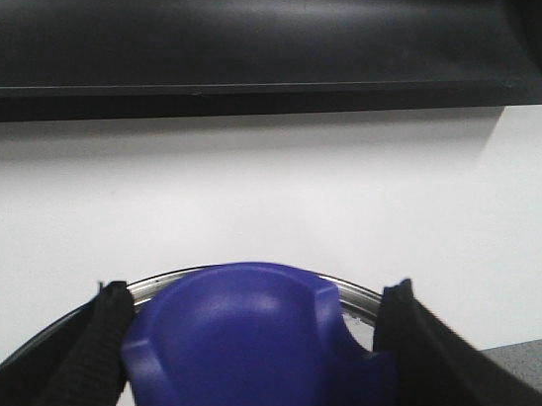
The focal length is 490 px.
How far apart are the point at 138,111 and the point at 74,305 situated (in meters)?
0.196

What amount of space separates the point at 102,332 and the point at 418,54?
0.348 metres

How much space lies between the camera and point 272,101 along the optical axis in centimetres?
33.4

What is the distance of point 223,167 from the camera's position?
412 mm

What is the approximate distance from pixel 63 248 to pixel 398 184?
304 mm

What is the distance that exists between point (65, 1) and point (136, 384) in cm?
28.4

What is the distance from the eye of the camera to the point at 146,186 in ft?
1.304

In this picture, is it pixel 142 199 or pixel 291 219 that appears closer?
pixel 142 199

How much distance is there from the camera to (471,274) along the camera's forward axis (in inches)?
21.08

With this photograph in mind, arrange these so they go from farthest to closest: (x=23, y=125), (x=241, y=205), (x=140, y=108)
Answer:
(x=241, y=205)
(x=23, y=125)
(x=140, y=108)

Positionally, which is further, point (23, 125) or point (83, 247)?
point (83, 247)

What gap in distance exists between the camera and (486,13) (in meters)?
0.400

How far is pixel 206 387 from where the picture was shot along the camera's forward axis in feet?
0.337

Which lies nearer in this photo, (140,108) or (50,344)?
(50,344)

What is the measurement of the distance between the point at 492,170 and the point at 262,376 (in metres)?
0.454

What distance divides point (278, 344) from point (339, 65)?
0.278 meters

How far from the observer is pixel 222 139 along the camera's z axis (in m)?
0.403

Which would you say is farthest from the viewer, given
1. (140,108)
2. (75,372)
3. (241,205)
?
(241,205)

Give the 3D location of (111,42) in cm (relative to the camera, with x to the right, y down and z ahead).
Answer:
(-10.2, -10.3, 30.7)

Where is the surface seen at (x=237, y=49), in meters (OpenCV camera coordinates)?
(-0.023, -0.106, 0.332)

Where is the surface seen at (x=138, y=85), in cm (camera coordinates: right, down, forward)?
(-8.4, -7.5, 30.7)

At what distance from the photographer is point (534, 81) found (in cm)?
38.8

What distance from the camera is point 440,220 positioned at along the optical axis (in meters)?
0.499
